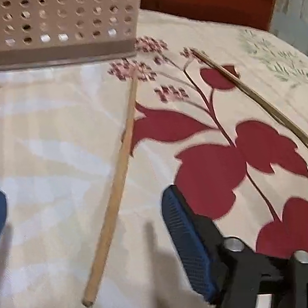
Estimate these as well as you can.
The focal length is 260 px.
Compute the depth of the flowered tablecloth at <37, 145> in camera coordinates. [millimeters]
It's roughly 172 millimeters from the lens.
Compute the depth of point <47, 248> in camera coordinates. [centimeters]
It's 12.3 centimeters away.
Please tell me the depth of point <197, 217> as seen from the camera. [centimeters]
Its depth is about 10.1 centimeters.
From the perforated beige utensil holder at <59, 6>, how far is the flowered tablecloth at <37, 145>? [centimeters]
Looks like 14.8 centimeters.
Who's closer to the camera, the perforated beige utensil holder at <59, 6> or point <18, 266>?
Point <18, 266> is the nearer one.
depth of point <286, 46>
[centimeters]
Looks like 48.8 centimeters.
